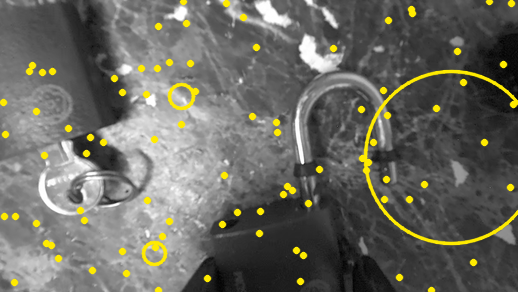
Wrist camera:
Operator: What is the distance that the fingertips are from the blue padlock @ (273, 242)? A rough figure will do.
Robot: 19 millimeters
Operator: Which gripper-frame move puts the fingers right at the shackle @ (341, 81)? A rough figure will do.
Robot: right 19 millimeters, then up 54 millimeters, then forward 22 millimeters
